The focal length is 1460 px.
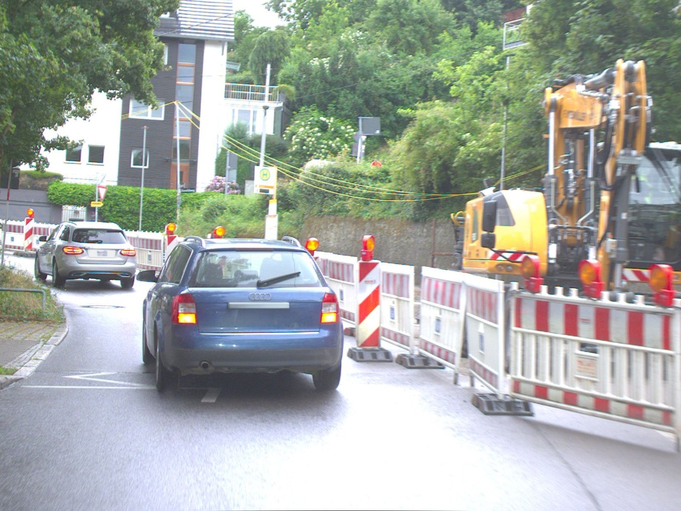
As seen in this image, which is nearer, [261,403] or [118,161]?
[261,403]

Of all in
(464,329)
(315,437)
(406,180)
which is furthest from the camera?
(406,180)

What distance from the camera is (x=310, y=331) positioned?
12.5 meters

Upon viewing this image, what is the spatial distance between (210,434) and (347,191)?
36.7 m

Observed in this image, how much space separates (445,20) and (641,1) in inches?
1941

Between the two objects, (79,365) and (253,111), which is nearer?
(79,365)

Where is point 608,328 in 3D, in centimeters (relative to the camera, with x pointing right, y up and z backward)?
(207, -56, -1129)

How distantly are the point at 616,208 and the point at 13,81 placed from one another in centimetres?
746

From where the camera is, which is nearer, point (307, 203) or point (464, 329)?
point (464, 329)

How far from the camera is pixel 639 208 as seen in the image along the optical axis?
1689cm

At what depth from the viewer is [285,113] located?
76280 millimetres

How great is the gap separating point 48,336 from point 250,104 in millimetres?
57708

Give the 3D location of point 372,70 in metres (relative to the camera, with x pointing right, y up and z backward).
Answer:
(1.67, 9.66, -76.53)

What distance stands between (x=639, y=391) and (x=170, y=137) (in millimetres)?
63393

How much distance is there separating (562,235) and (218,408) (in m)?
8.29

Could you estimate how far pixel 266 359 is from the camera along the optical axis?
12394 millimetres

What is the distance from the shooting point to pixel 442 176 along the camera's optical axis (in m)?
40.2

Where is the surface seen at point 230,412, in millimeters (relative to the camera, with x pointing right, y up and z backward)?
(-922, -1315, -12276)

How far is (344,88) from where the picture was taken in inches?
2973

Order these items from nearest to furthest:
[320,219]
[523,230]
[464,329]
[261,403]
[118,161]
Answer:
[261,403] → [464,329] → [523,230] → [320,219] → [118,161]

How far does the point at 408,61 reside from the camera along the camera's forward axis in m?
78.9

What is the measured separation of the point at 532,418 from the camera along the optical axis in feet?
40.0

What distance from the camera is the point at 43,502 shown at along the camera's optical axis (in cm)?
822
